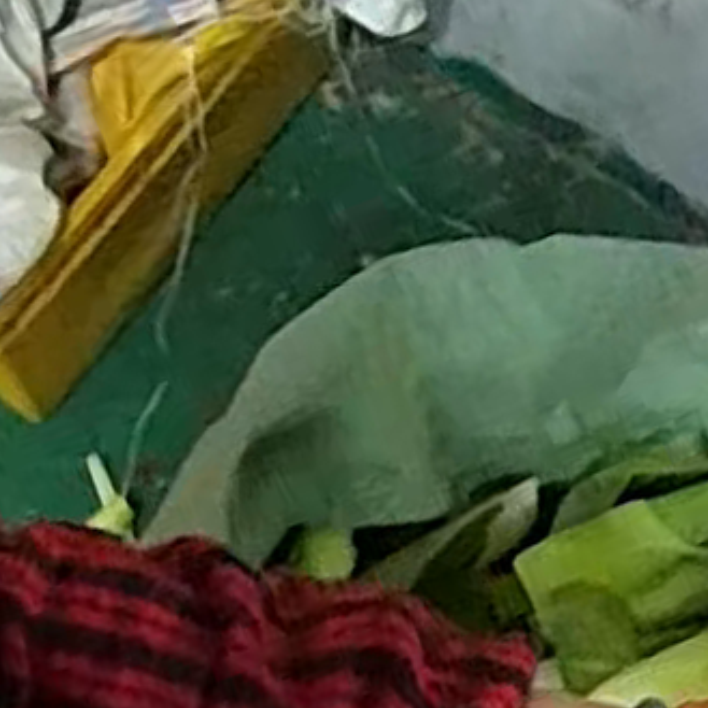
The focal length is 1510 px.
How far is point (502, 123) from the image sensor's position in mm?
1632

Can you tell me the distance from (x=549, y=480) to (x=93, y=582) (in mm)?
512

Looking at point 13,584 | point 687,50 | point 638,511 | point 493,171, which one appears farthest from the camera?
point 493,171

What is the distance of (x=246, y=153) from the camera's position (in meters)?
1.535

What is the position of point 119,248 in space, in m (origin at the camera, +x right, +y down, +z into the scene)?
(-0.215, -0.097, 1.386)

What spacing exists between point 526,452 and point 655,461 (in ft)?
0.244

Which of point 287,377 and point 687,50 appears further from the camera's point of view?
point 687,50

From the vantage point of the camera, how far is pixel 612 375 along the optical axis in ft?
2.791

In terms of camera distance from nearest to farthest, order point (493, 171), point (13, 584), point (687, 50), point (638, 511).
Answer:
point (13, 584) → point (638, 511) → point (687, 50) → point (493, 171)

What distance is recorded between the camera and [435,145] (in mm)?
1602

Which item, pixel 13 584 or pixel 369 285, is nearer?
pixel 13 584

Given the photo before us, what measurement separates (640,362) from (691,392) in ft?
0.109

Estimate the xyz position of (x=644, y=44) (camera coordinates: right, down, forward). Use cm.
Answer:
(26.6, -28.3, 136.8)

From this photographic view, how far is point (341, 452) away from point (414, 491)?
0.063 meters

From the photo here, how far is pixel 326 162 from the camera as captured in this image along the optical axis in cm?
159.0

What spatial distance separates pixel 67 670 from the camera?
15.48 inches

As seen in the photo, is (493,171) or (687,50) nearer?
(687,50)

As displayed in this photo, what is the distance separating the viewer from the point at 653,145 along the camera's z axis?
4.738ft

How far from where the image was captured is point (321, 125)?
159.3cm

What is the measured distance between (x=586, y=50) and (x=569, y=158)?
0.604 feet

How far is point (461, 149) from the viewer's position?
1543mm

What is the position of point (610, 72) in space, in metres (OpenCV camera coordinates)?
(0.242, -0.267, 1.418)

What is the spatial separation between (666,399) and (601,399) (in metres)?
0.036
